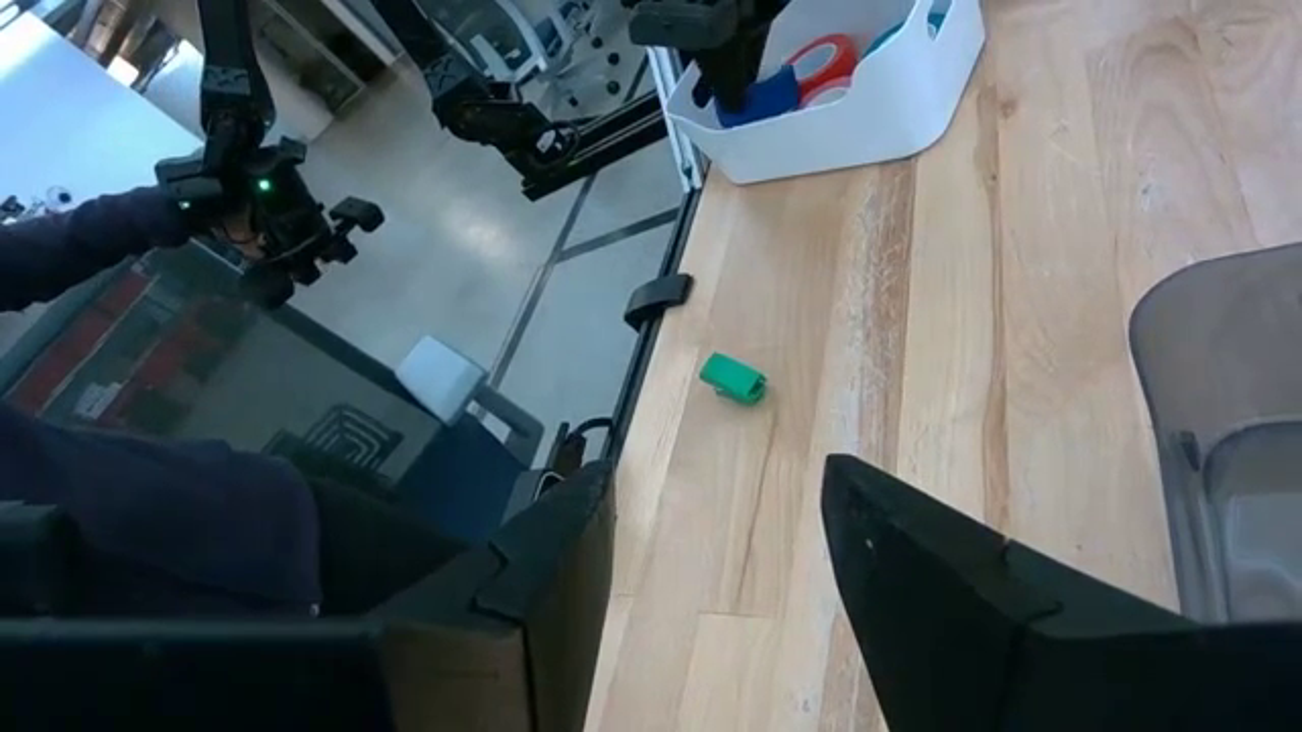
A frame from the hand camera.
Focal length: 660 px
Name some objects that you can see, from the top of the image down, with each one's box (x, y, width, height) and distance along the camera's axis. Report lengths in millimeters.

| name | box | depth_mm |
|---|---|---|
| white plastic bin | [667, 0, 318, 185] | 380 |
| blue object | [535, 2, 47, 57] | 3443 |
| green plastic block | [700, 354, 67, 51] | 380 |
| blue object | [395, 415, 134, 128] | 1268 |

